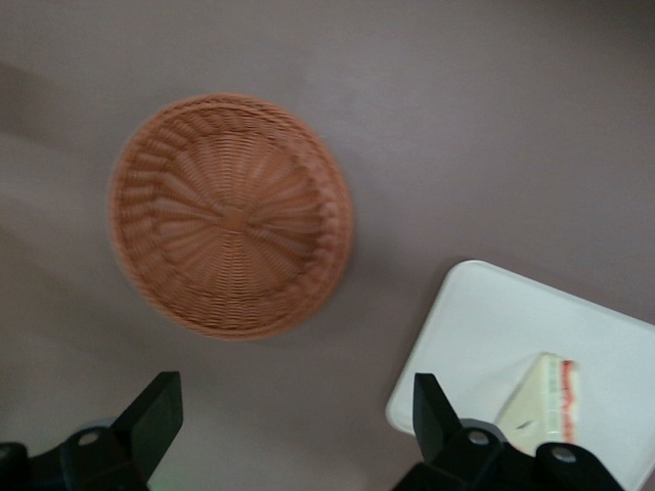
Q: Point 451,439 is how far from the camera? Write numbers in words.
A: Ten centimetres
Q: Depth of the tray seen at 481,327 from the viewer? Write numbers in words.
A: Fifty-three centimetres
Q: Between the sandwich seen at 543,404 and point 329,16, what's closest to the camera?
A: Point 329,16
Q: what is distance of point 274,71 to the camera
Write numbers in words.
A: Forty-eight centimetres
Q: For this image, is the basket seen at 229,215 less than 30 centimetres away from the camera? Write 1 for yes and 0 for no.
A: 0
